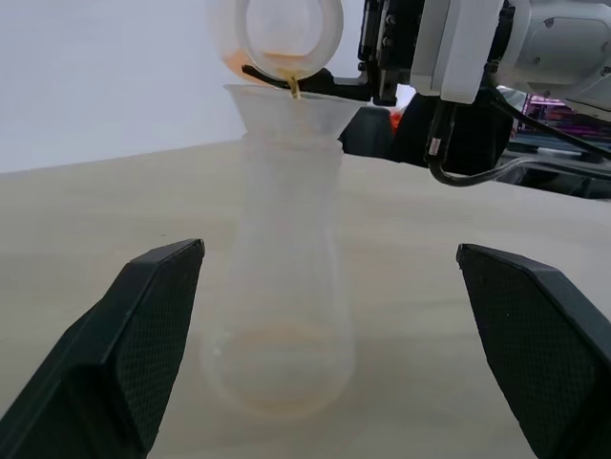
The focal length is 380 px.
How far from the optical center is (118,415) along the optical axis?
0.061 metres

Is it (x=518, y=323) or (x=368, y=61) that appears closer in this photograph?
(x=518, y=323)

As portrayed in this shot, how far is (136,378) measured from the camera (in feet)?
0.207

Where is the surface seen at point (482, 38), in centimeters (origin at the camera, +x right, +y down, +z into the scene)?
(7.1, -7.7, 15.0)

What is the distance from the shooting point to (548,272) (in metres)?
0.074

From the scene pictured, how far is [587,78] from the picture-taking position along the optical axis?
0.688ft

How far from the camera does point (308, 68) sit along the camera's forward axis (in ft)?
0.665

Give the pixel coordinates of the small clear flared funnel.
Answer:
(286, 109)

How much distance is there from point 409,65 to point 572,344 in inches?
6.16

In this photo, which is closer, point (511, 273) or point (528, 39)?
point (511, 273)

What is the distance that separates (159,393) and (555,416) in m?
0.072

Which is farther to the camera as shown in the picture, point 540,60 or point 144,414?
point 540,60

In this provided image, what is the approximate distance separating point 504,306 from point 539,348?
0.013 metres

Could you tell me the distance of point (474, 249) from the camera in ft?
0.313

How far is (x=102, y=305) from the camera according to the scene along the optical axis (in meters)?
0.064

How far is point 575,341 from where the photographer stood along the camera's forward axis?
6.0 centimetres

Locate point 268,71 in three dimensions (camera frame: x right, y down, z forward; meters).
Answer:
(-0.020, -0.089, 0.208)

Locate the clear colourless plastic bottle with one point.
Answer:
(286,277)

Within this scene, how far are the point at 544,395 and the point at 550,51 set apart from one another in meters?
0.198
